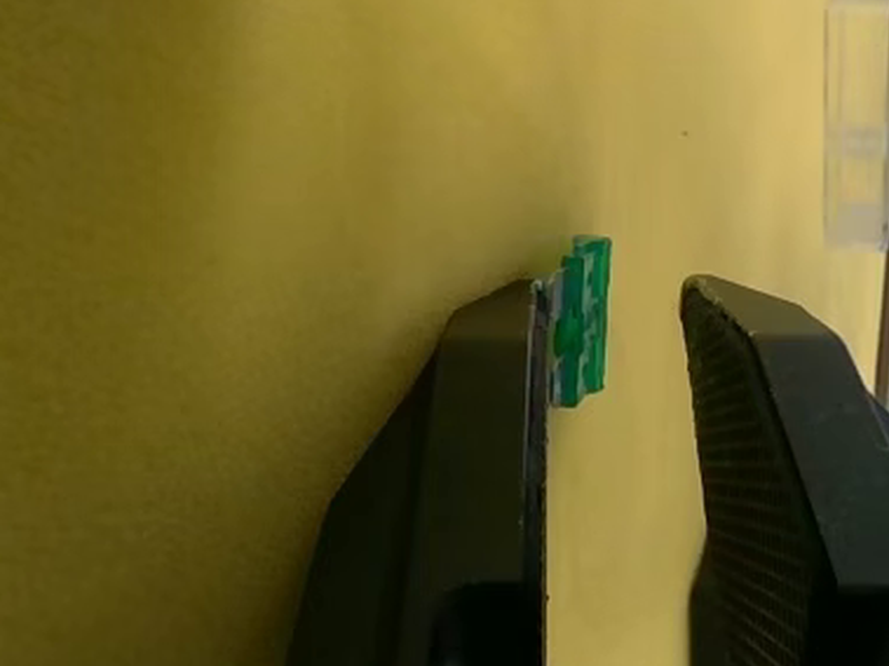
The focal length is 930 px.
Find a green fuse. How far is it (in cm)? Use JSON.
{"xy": [582, 322], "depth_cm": 10.6}
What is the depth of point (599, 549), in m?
0.13
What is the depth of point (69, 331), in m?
0.06
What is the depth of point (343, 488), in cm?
7.4
